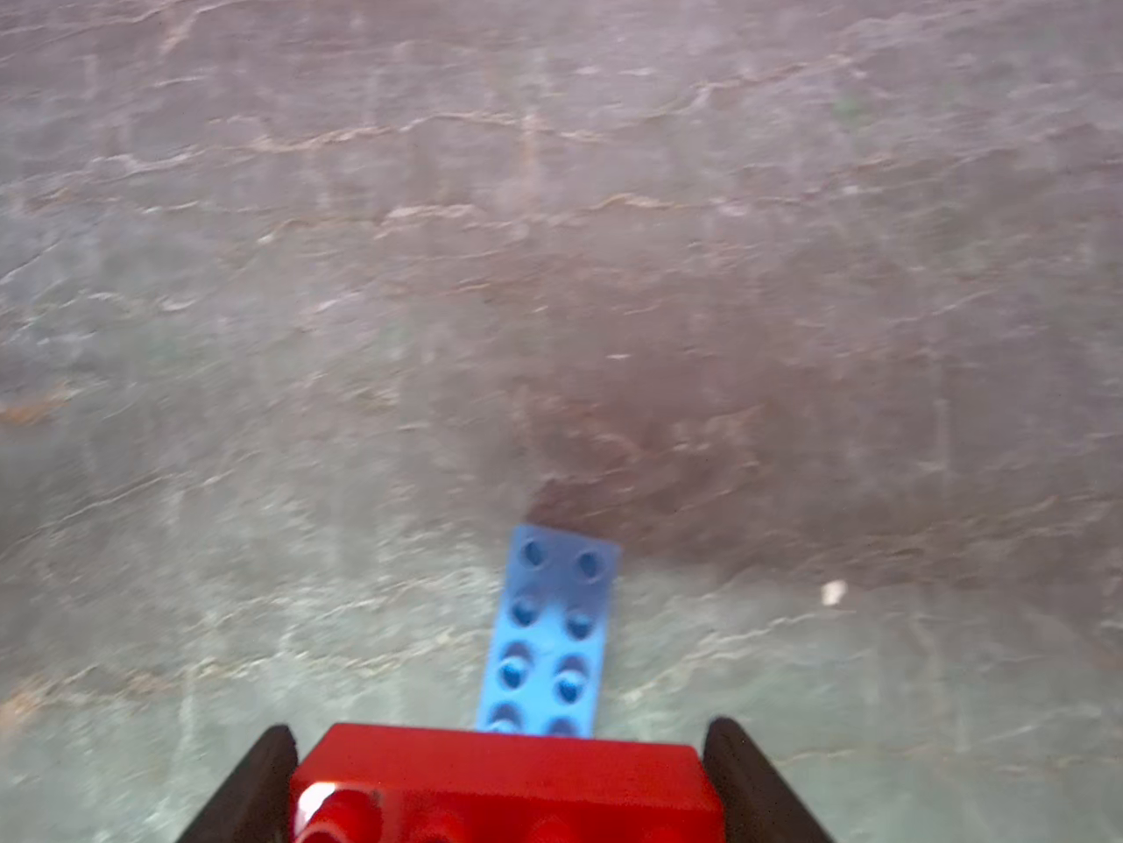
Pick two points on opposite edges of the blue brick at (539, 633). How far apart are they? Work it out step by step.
Physical size: about 3.2 cm
Edge pixels: (495, 625), (604, 645)
Apparent size = sqrt((604 - 495)^2 + (645 - 625)^2) = 111 px
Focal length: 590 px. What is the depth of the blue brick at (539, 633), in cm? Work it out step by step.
Distance from the camera = focal length * physical size / apparent size = 590 * 3.2 / 111 = 17.0 cm
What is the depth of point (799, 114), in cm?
22.3
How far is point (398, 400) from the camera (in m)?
0.21
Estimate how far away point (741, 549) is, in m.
0.19
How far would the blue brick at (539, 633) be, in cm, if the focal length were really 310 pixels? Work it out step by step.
Distance from the camera = focal length * physical size / apparent size = 310 * 3.2 / 111 = 8.9 cm
